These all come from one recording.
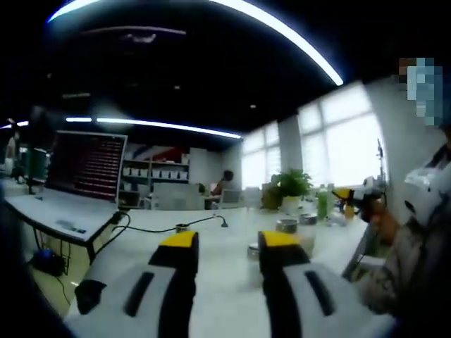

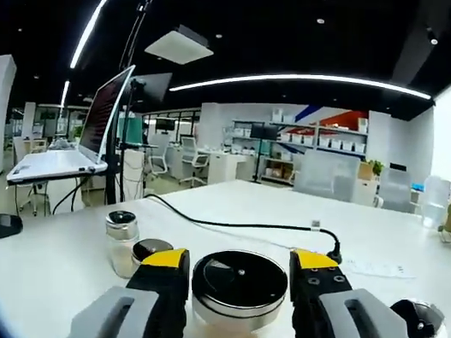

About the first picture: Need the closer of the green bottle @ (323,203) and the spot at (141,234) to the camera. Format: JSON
{"value": "spot at (141,234)"}
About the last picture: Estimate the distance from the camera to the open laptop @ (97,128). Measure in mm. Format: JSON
{"value_mm": 374}
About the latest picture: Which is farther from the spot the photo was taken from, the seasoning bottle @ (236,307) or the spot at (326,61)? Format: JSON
{"value": "spot at (326,61)"}
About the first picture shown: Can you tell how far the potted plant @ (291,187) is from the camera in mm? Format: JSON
{"value_mm": 1088}
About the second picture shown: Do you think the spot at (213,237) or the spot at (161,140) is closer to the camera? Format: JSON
{"value": "spot at (213,237)"}
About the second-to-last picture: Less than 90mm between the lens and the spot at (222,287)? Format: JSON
{"value": false}
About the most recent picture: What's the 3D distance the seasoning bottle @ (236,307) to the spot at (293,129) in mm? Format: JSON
{"value_mm": 5275}
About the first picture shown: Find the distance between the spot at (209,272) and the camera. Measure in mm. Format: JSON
{"value_mm": 273}
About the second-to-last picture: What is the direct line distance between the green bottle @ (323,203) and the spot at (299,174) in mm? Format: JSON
{"value_mm": 445}
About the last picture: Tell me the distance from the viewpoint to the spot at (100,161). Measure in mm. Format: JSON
{"value_mm": 347}
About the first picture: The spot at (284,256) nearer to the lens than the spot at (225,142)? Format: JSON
{"value": true}
